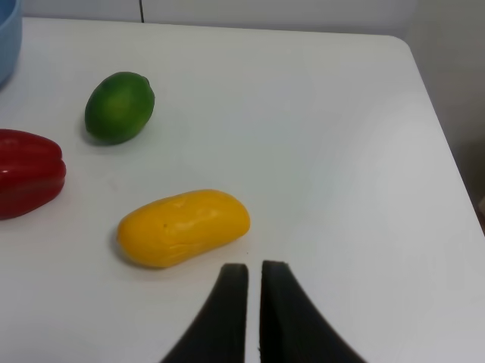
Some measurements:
[request] Is the mango to the left of the parallel jaws? Write 1 for yes and 0 for no.
[reply] 1
[request] answer left or right: which way must the pepper move to be horizontally centred in the image?
[reply] Right.
[request] I need the image direction: is the mango up or down from the pepper in this shot?
[reply] Down.
